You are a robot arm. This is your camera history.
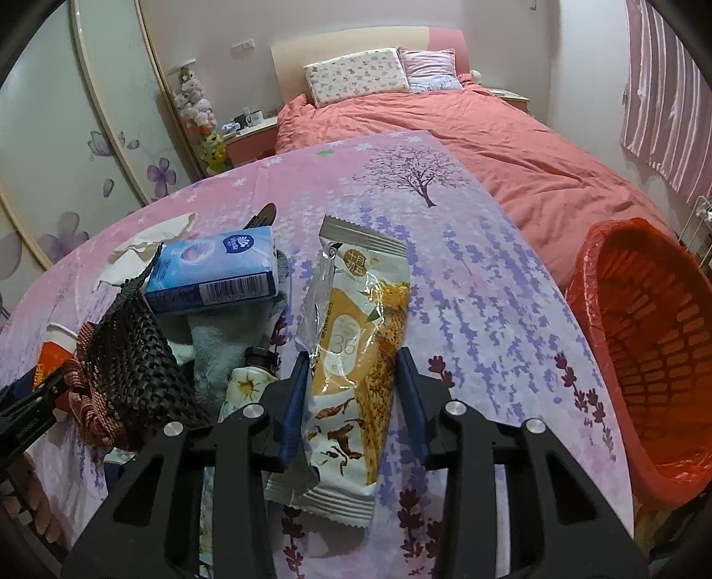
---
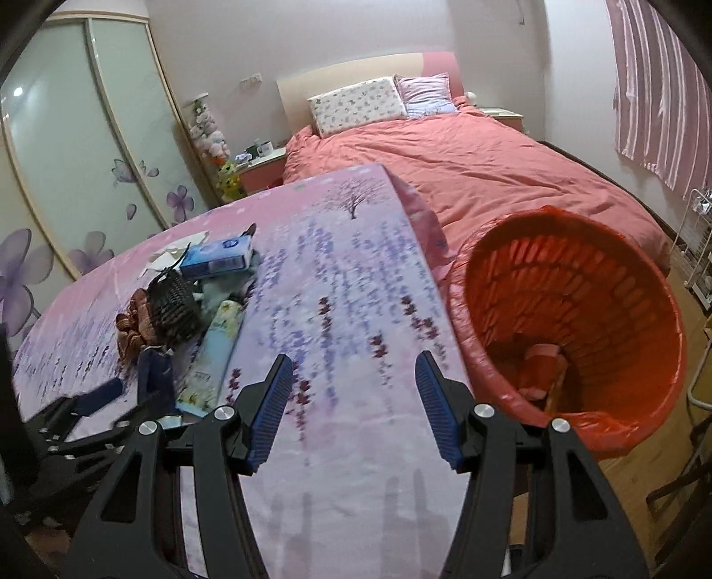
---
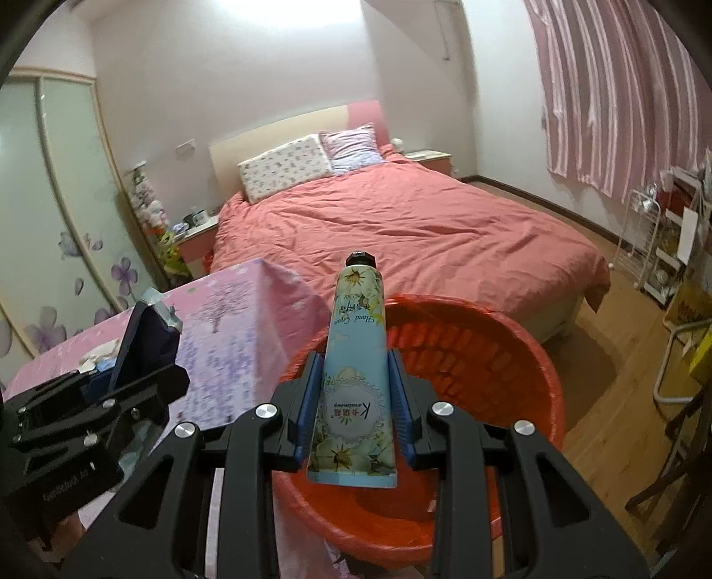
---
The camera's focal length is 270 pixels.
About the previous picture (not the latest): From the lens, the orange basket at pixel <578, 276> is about 0.286m away.
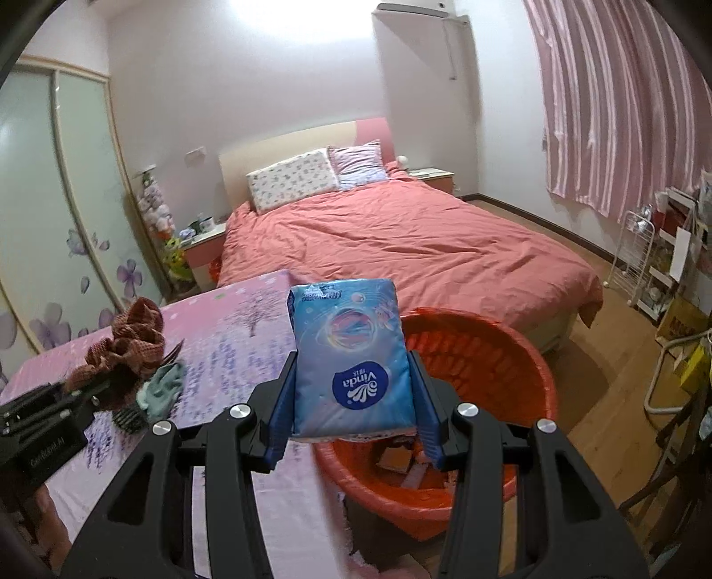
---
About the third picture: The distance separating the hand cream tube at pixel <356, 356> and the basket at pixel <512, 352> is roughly 0.224m.
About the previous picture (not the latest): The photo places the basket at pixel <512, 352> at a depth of 0.253m.
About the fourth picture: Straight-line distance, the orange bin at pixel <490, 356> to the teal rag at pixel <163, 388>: 0.455m.
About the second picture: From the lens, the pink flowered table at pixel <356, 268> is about 0.259m away.
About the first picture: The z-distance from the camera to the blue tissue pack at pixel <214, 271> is 0.125m.
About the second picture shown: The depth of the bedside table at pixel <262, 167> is 1.840m.
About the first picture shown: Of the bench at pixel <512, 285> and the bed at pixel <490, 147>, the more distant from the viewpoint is the bed.
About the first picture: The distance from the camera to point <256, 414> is 0.072m.
